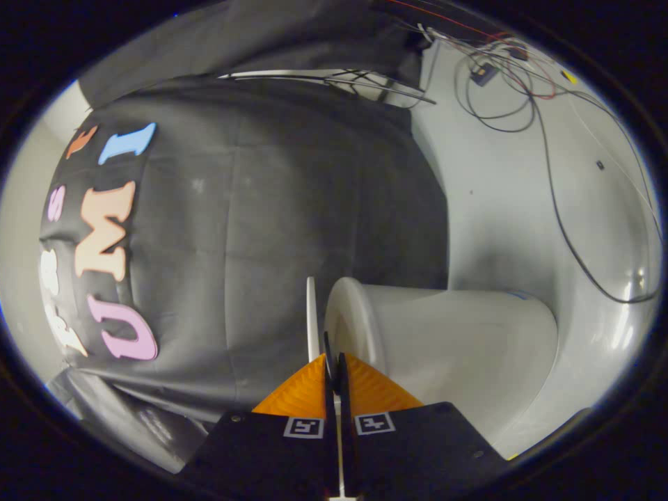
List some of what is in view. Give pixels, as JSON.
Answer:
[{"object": "thin toilet lid", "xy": [312, 314]}, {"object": "distant cables", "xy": [511, 76]}]

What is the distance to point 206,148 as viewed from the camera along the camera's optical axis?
497 millimetres

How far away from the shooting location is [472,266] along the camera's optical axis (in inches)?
19.60

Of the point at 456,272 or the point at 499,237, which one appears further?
the point at 456,272

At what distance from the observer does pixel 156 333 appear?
0.530m

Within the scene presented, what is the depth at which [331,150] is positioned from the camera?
1.724ft

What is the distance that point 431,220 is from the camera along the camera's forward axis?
57.0 cm

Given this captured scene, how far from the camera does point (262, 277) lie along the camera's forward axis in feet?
1.806

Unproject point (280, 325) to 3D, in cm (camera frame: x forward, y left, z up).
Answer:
(57.1, 14.6, -23.4)

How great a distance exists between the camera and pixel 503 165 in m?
0.365

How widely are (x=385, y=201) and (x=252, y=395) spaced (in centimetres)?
82.4

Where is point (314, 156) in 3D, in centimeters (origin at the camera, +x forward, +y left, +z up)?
(52.2, 5.0, 27.2)

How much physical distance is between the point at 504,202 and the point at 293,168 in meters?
0.515

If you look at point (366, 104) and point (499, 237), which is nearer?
point (499, 237)

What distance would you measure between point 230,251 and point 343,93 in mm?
649

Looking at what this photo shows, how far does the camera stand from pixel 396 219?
0.561m

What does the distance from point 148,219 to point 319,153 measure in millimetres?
566

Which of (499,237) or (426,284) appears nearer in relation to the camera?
(499,237)
